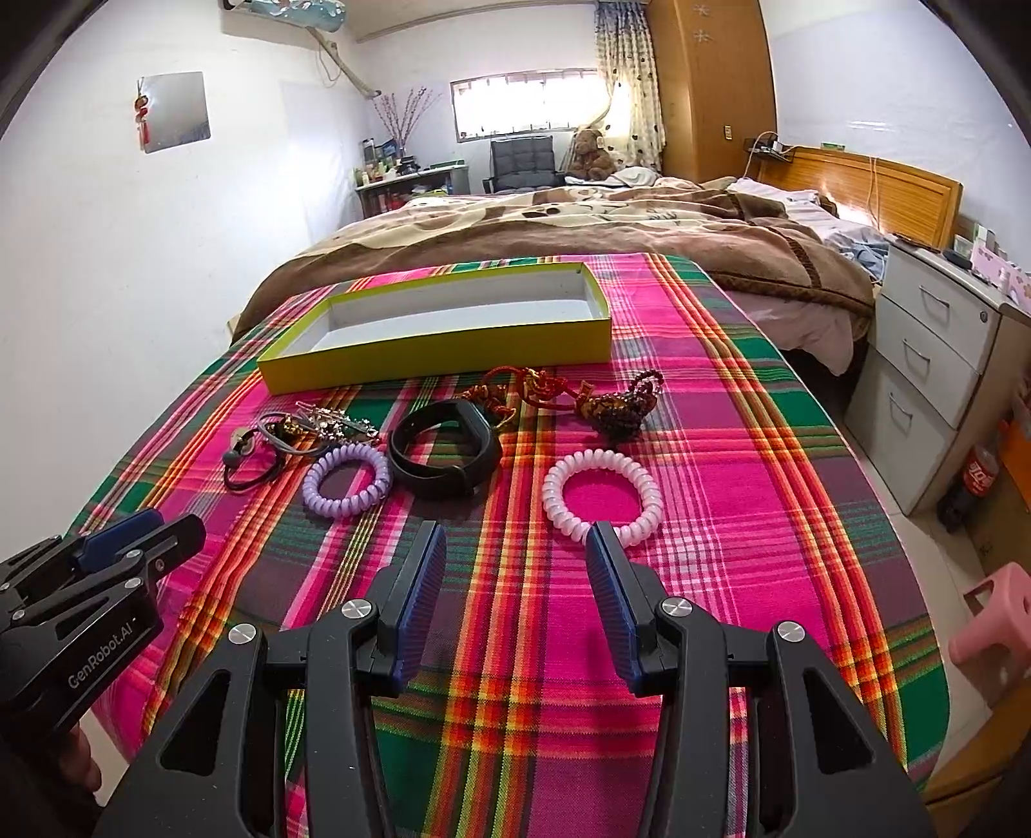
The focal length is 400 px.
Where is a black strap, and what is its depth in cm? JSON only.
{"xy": [427, 481], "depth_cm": 17.8}
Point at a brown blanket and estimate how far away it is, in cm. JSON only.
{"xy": [742, 240], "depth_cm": 79.0}
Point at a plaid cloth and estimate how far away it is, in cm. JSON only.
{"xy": [517, 731], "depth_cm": 10.0}
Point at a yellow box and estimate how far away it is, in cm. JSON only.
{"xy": [481, 336], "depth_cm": 25.5}
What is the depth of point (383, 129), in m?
2.275
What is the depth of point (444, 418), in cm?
22.6
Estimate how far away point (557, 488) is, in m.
0.172
